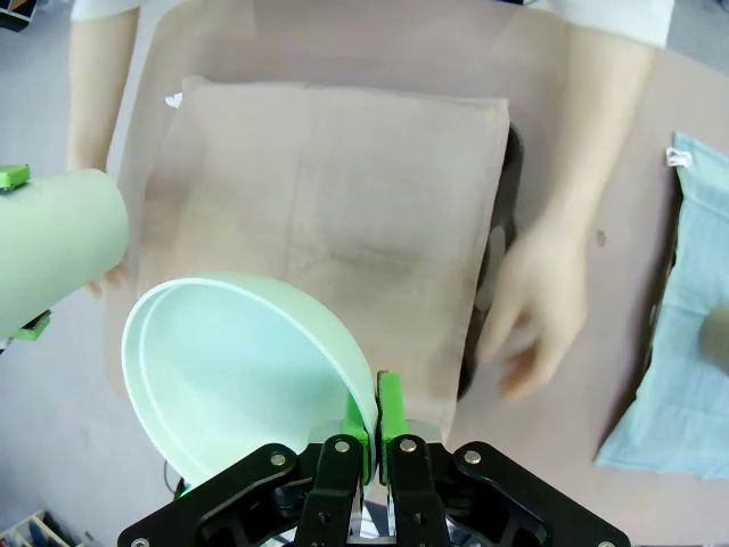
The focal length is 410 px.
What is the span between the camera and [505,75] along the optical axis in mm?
374

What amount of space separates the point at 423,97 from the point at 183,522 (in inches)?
16.17

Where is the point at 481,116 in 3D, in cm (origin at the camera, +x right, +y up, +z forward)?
(11.2, 16.1, 36.9)

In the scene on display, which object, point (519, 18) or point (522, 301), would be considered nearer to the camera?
point (522, 301)

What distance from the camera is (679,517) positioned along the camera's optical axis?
0.36 metres

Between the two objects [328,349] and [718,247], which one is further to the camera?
[718,247]

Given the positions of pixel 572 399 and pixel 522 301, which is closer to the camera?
pixel 522 301

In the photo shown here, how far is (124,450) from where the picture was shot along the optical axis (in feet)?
5.59

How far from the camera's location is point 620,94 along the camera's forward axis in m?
0.23

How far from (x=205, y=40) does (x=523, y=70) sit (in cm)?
39.2

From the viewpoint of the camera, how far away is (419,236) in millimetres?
405

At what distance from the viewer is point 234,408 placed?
0.17 metres

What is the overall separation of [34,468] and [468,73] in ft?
10.90

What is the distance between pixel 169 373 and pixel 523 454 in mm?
385

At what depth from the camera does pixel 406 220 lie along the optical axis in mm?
406

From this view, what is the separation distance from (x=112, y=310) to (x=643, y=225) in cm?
68.0

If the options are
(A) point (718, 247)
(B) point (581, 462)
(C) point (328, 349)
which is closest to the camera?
(C) point (328, 349)

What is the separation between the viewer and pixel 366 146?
40.7 centimetres

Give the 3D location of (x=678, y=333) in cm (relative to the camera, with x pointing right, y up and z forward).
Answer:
(33.0, -5.4, 34.6)

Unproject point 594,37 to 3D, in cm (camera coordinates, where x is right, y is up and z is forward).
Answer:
(16.3, 17.6, 22.7)

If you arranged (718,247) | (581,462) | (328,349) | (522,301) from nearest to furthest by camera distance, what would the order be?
1. (328,349)
2. (522,301)
3. (718,247)
4. (581,462)

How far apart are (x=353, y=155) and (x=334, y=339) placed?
0.32m

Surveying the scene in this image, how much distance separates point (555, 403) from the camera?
1.295 ft
